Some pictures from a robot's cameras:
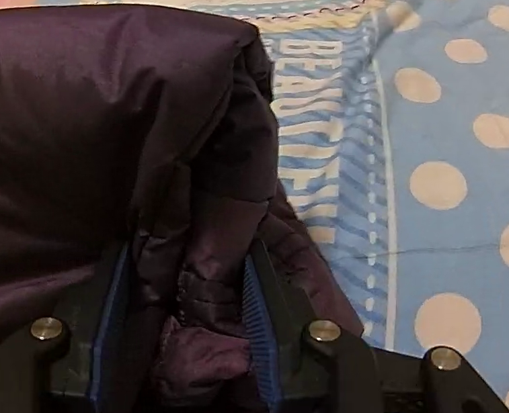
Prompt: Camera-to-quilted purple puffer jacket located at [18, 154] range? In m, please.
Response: 0.107

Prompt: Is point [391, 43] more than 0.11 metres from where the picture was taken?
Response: Yes.

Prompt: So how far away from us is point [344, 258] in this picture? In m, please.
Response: 0.178

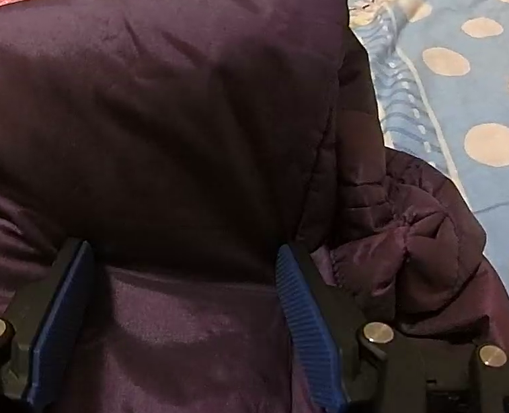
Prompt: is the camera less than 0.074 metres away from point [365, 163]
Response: No.

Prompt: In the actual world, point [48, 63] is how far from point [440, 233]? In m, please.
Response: 0.116

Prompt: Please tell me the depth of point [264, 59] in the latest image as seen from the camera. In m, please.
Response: 0.096

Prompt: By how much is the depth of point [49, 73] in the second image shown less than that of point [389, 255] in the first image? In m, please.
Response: 0.080

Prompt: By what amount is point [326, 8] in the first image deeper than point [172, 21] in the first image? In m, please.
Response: 0.174

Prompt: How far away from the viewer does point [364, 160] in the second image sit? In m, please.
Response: 0.112

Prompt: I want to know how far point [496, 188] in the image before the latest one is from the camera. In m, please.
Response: 0.182

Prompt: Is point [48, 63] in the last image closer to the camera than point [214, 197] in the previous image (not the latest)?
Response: Yes.

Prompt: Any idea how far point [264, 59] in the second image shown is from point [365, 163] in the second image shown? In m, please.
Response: 0.040

